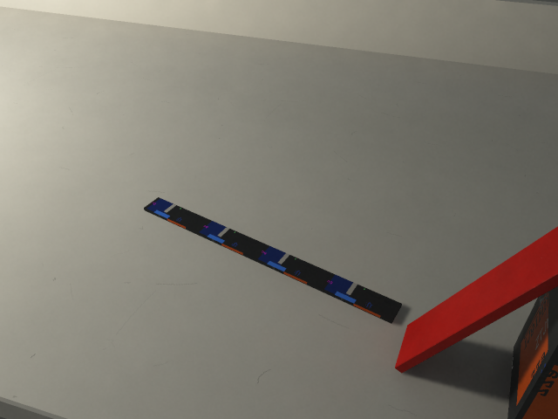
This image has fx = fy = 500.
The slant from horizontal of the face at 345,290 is 0 deg.
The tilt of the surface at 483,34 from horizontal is 90 deg.
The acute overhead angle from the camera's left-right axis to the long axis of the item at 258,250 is 32 deg.
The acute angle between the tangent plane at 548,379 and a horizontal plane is 90 deg.
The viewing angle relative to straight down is 52 deg.
